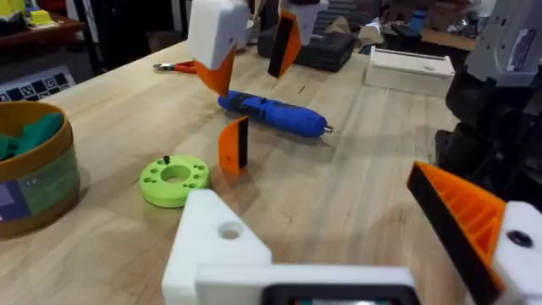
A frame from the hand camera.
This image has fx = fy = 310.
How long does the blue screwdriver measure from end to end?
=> 22.0 cm
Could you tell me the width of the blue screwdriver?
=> 4.3 cm
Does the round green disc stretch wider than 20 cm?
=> no
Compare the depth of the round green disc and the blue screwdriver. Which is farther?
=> the blue screwdriver
